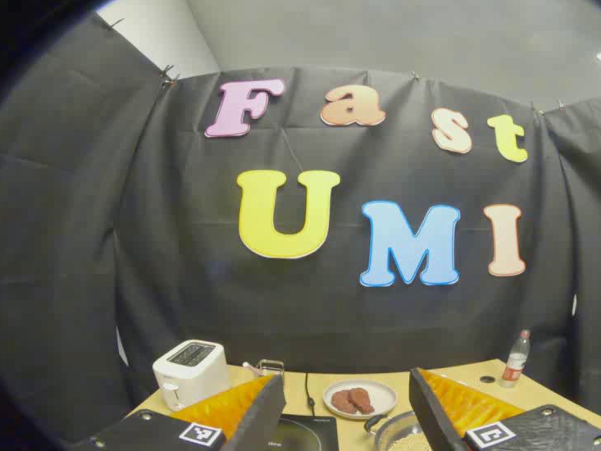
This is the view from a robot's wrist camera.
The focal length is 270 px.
<question>what is distance between the point at (548, 362) and the plate seen at (361, 398)</question>
<answer>Approximately 99.7 centimetres</answer>
<question>Estimate the distance from the camera to the plate seen at (361, 398).</question>
<answer>Approximately 55.8 centimetres</answer>
<question>Give the depth of the point at (357, 339) relative to the camera.</question>
<answer>Approximately 82.2 centimetres</answer>
